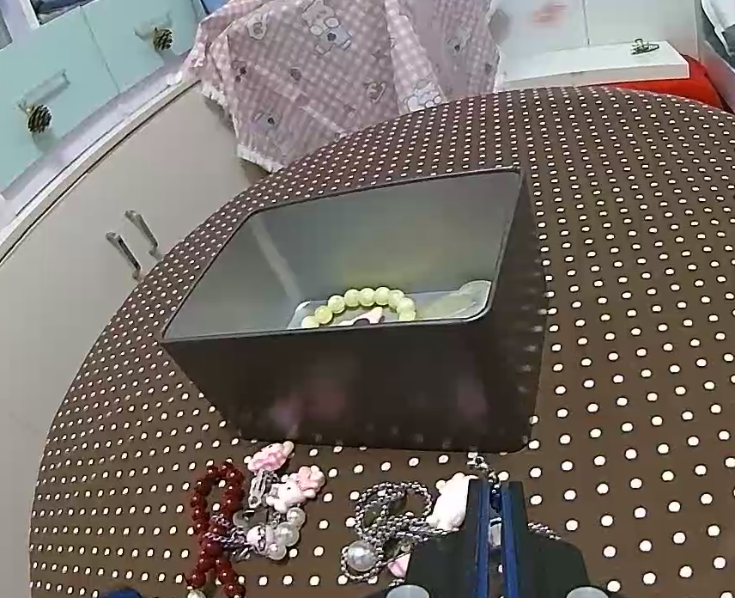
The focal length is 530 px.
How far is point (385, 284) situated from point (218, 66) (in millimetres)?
1071

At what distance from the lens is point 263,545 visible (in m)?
0.19

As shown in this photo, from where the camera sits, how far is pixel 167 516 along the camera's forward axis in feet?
0.75

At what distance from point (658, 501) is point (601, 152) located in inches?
9.99

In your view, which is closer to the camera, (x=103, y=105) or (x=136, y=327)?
(x=136, y=327)

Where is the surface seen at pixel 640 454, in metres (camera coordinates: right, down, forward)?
(0.094, 0.054, 0.162)

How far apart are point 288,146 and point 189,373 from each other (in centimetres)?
111.6

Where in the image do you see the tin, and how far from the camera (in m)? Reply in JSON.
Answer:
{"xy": [355, 399], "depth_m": 0.191}

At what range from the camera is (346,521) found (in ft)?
0.62

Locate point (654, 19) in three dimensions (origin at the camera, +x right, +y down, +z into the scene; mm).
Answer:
(859, -954, 1373)

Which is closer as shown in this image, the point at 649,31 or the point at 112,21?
the point at 112,21

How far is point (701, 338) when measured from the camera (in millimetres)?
187

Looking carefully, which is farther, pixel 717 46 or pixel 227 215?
pixel 717 46

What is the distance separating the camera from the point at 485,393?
166 mm

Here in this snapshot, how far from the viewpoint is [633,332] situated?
0.670 ft

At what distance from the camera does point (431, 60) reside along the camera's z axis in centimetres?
105.3

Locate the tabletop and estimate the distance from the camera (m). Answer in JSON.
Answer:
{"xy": [707, 407], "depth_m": 0.163}

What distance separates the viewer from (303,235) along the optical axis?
0.27 metres

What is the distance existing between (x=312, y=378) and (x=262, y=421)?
0.168 feet
